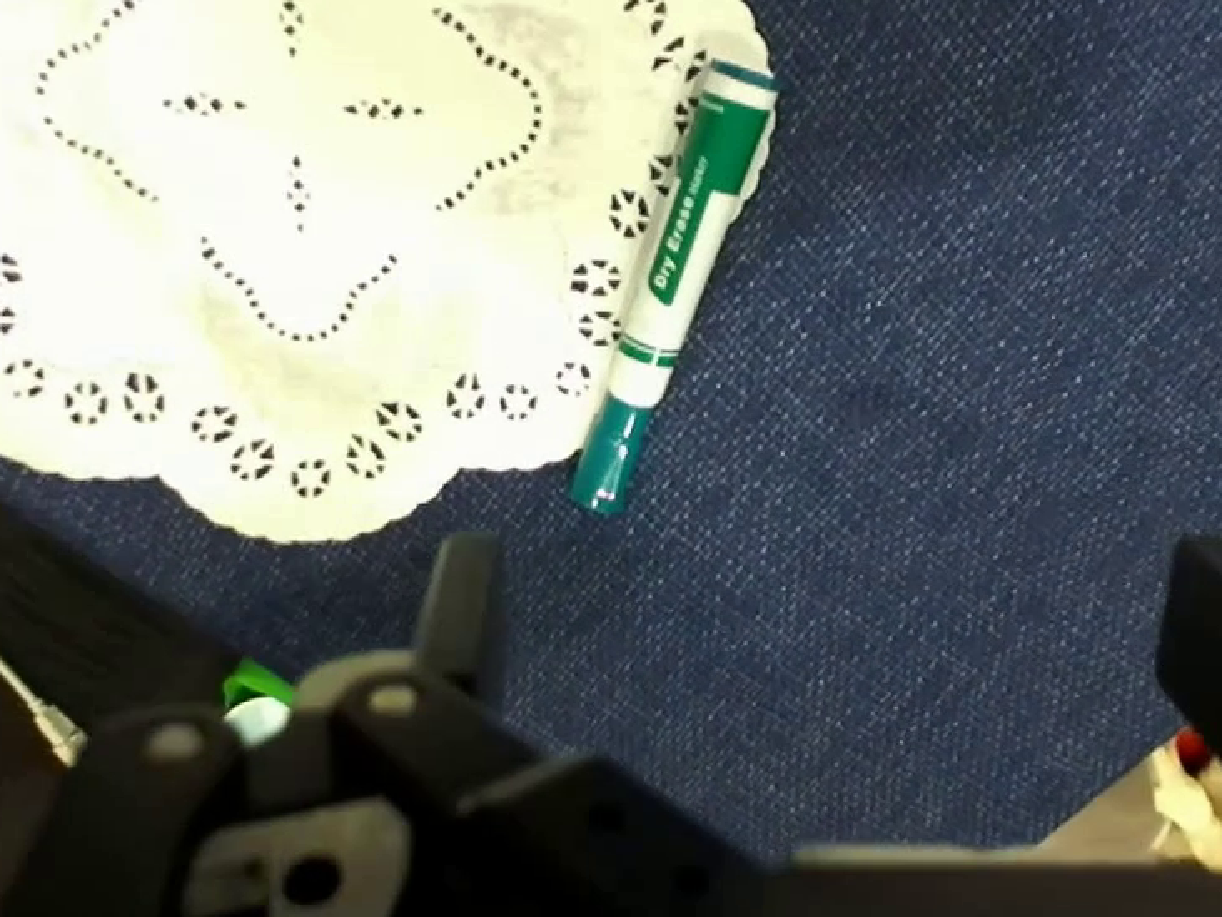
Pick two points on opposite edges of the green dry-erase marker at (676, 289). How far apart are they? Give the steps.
Actual size ≈ 13.0 cm
Edge pixels: (606, 513), (747, 67)
Size in pixels = sqrt((747 - 606)^2 + (513 - 67)^2) = 468 px
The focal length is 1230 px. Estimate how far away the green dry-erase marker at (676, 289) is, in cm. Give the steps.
Distance = focal length * actual size / size in pixels = 1230 * 13.0 / 468 = 34.2 cm
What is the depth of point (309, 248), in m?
0.33
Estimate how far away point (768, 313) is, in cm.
35.8
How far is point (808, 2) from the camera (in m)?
0.33
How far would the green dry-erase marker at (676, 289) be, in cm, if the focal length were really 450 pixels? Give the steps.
Distance = focal length * actual size / size in pixels = 450 * 13.0 / 468 = 12.5 cm
